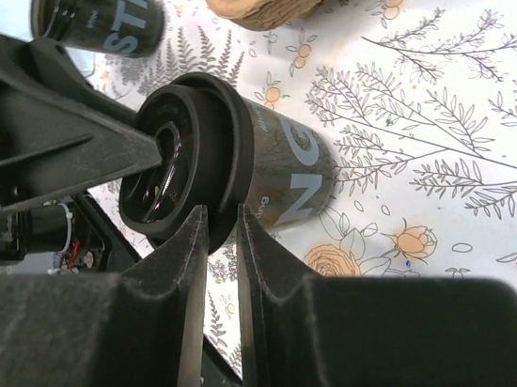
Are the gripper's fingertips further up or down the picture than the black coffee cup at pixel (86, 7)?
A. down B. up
A.
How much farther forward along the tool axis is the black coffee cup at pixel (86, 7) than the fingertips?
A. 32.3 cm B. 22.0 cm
B.
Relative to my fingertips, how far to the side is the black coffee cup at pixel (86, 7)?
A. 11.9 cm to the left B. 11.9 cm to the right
A.
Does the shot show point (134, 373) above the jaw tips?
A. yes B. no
B.
